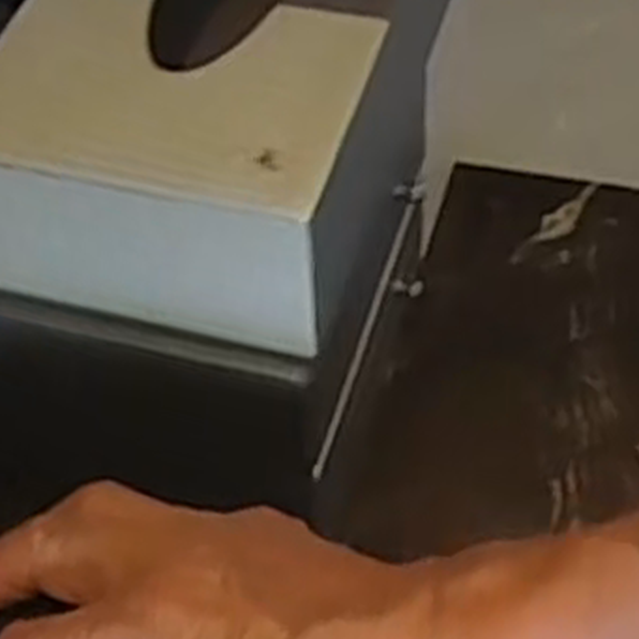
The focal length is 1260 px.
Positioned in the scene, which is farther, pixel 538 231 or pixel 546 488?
pixel 538 231

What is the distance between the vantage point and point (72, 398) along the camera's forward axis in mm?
502

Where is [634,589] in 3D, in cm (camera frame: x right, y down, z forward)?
(7.8, 6.7, 31.4)

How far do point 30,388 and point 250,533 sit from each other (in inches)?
7.14

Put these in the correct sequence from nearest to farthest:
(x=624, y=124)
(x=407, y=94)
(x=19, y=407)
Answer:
(x=19, y=407) < (x=407, y=94) < (x=624, y=124)

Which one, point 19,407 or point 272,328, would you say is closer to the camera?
point 272,328

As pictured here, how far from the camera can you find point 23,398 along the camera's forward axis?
511 mm

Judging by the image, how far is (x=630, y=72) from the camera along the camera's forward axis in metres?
2.003

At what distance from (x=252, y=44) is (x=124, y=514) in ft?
0.490

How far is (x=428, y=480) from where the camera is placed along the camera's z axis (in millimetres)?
537

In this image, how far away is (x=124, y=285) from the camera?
1.312 ft

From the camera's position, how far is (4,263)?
1.333 feet

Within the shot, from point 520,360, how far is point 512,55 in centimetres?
143.5

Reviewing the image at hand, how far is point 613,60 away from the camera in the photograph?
1.982m

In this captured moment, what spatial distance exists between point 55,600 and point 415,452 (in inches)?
8.72

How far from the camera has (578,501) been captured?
52.4 centimetres

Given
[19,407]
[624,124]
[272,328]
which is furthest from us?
[624,124]

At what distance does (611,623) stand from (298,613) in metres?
0.079

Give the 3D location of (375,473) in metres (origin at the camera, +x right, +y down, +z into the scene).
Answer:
(0.024, 0.065, 0.539)

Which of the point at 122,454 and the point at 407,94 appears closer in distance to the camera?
the point at 122,454

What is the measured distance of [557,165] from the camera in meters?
2.138

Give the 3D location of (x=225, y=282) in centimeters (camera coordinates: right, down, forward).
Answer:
(-2.9, -1.2, 38.4)

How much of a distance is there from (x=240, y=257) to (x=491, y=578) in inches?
4.64
